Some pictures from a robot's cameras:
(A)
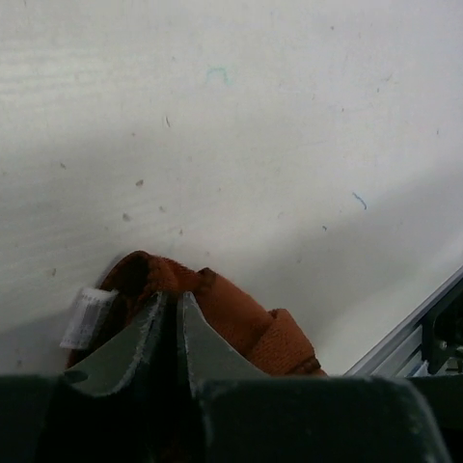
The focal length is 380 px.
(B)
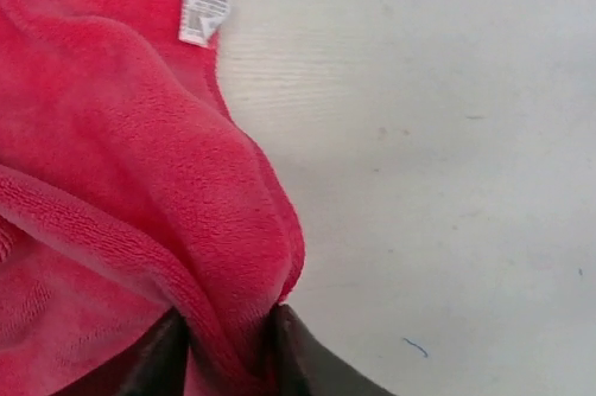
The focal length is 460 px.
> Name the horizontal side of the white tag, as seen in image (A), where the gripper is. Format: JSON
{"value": "right"}
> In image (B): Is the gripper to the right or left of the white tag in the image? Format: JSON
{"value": "right"}
